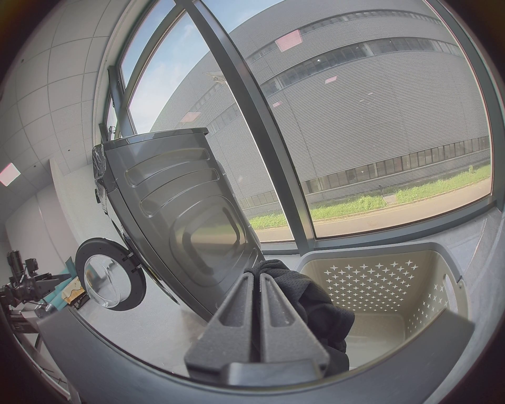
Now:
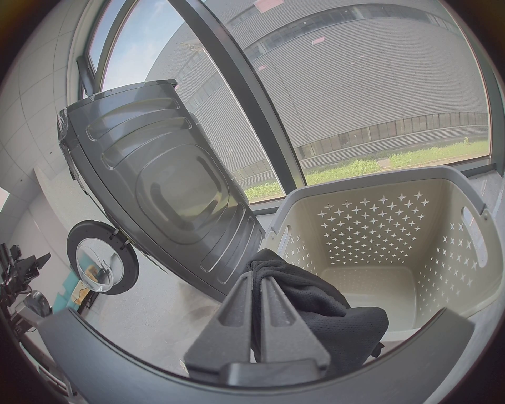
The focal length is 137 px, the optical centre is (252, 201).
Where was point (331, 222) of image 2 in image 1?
[334, 279]
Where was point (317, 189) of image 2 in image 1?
[325, 254]
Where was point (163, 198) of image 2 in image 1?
[191, 245]
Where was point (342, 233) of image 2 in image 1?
[343, 288]
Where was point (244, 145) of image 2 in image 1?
[261, 192]
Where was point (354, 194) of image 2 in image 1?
[355, 260]
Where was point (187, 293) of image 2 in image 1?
[190, 322]
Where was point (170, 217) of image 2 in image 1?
[196, 262]
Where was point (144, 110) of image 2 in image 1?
[179, 160]
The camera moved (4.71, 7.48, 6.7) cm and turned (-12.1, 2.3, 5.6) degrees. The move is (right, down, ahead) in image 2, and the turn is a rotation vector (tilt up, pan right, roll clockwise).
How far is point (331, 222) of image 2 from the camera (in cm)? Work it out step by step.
Match in image 1: (334, 279)
Lens distortion: too large to triangulate
Depth ≈ 30.4 cm
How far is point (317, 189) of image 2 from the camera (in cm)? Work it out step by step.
Match in image 1: (325, 254)
Lens distortion: too large to triangulate
Depth ≈ 27.5 cm
